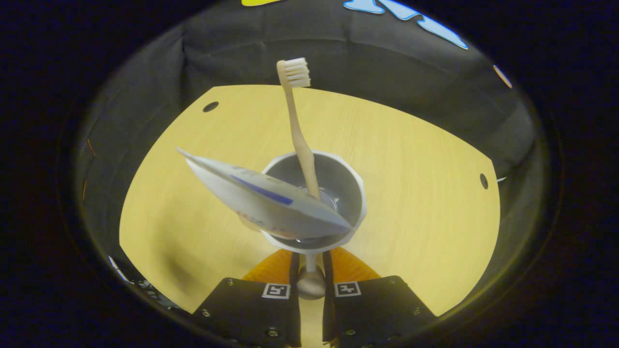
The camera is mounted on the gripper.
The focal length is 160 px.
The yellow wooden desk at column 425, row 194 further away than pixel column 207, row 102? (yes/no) no
